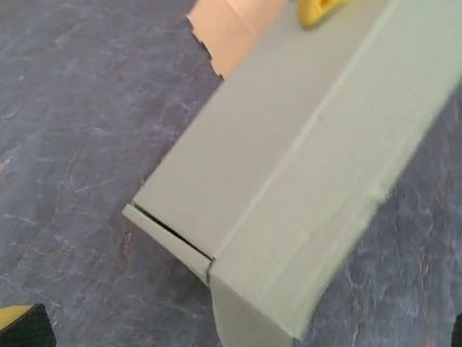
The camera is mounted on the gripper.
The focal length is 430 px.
- hand-cam up/down offset from the gripper axis to the tan cardboard blank at (278, 175): Up by 1.3 centimetres.
- the tan cardboard blank at (278, 175) offset from gripper (L/R): Right by 0.8 centimetres.
- forward distance from fingertips along the tool axis to the tan cardboard blank at (278, 175): 4.8 centimetres.
